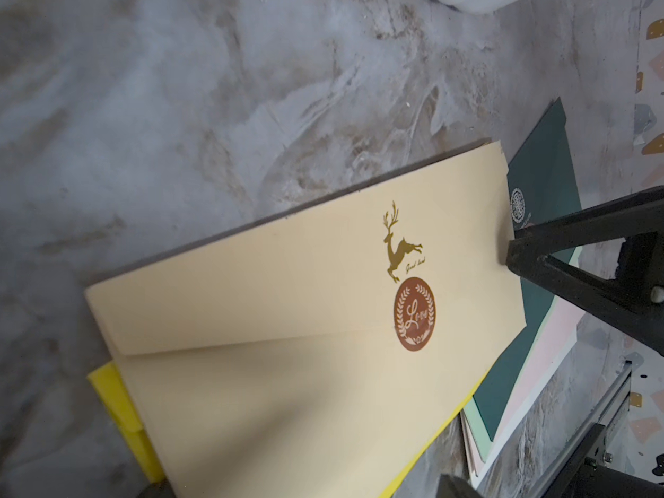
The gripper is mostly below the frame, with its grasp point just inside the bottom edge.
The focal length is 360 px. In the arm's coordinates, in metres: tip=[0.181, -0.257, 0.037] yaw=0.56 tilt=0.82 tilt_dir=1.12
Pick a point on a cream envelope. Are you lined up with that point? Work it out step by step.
Cream envelope: pixel (305, 342)
Going straight down, the gripper lands at: (259, 463)
Offset right in the image ≈ 0.018 m
Offset up in the image ≈ 0.033 m
Image right, in the arm's axes = (cos(yaw), sin(yaw)) = (cos(0.56), sin(0.56)) = (0.847, 0.531)
Image up, in the arm's axes = (-sin(yaw), cos(yaw)) = (-0.531, 0.847)
Move = offset right × image right + offset up × image up = 0.018 × (0.847, 0.531) + 0.033 × (-0.531, 0.847) = (-0.002, 0.038) m
New position = tip + move = (0.181, -0.257) + (-0.002, 0.038) = (0.179, -0.219) m
Length of the move = √((-0.002)² + 0.038²) = 0.038 m
Lined up (within 0.02 m)? 0.038 ≥ 0.02, so no
